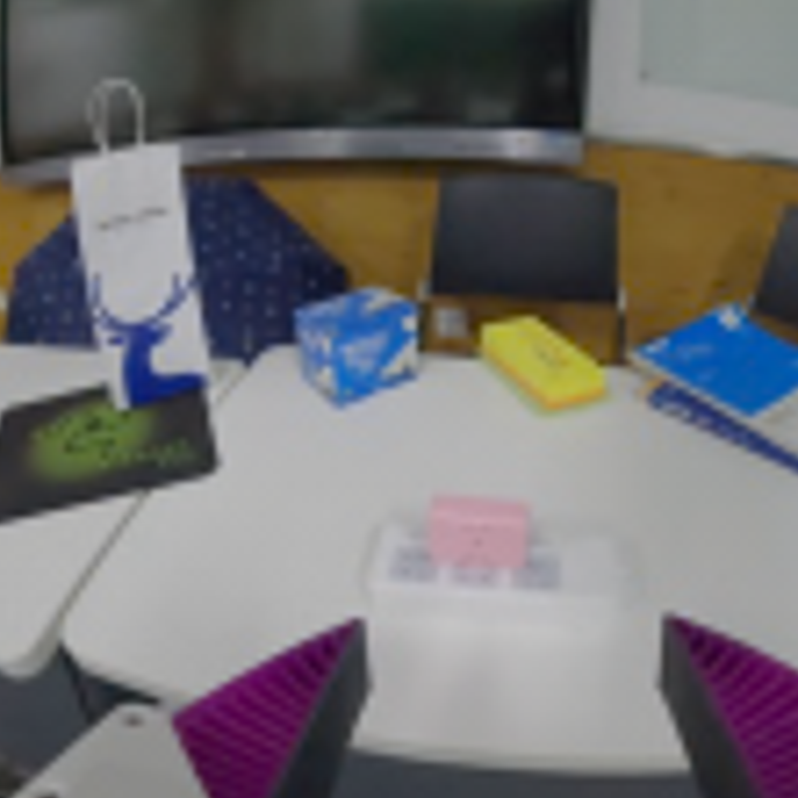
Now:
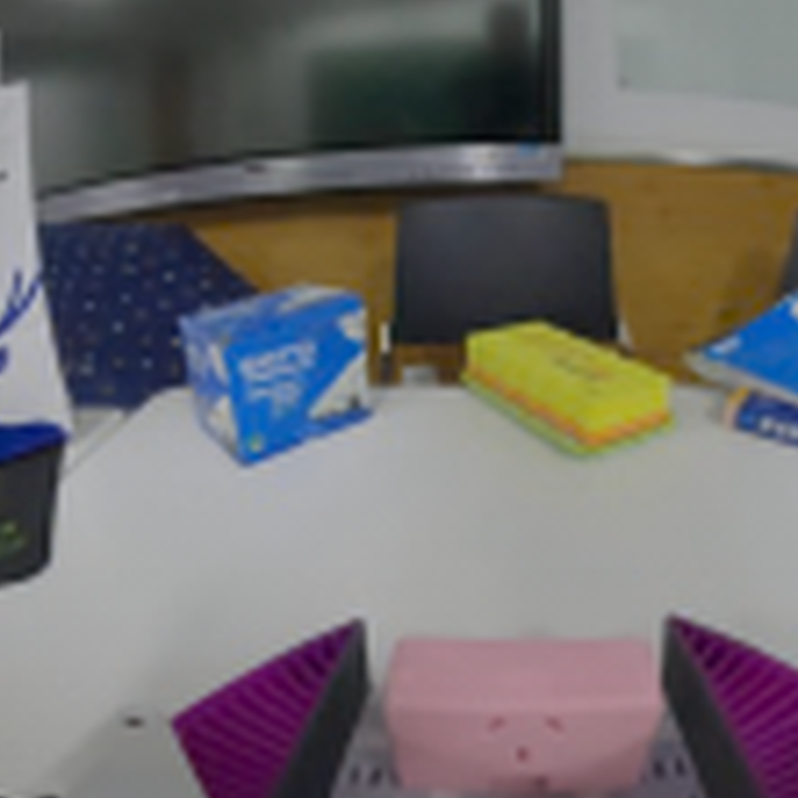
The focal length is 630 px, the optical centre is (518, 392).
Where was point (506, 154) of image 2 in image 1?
[535, 139]
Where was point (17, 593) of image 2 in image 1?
[198, 490]
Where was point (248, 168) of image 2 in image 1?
[306, 134]
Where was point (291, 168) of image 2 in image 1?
[345, 138]
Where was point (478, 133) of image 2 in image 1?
[511, 119]
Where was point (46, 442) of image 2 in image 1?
[191, 386]
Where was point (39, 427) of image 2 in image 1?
[188, 376]
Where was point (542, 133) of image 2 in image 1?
[568, 119]
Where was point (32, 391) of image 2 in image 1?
[185, 353]
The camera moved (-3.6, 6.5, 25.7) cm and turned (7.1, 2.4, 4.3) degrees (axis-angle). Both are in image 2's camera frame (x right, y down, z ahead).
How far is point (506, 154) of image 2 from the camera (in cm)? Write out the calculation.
In image 1: (535, 139)
Lens distortion: too large to triangulate
Estimated depth ≈ 127.9 cm
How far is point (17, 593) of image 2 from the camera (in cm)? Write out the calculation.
In image 1: (198, 490)
Lens distortion: too large to triangulate
Estimated depth ≈ 24.4 cm
